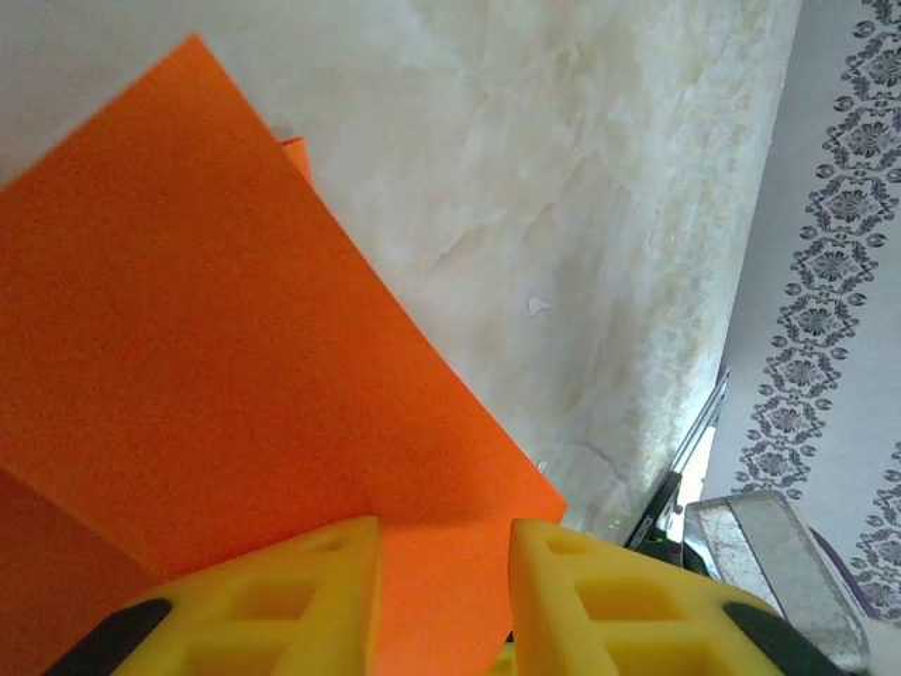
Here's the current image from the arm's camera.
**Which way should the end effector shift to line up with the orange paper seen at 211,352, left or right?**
Easy: left.

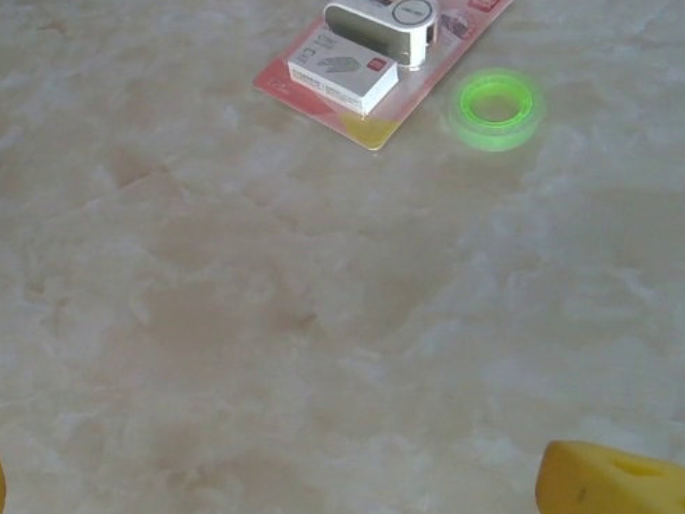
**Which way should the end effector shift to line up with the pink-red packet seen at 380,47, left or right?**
Easy: right.

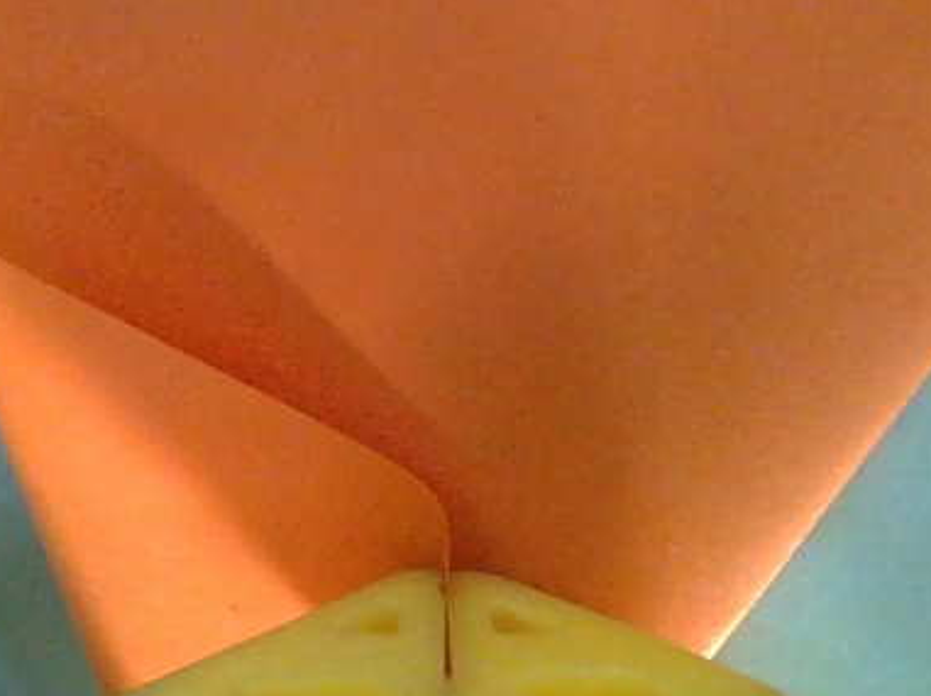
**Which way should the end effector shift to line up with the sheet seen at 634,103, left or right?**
Easy: right.

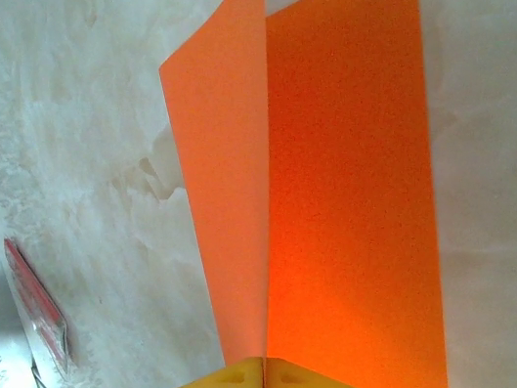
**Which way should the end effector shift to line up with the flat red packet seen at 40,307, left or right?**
Easy: left.

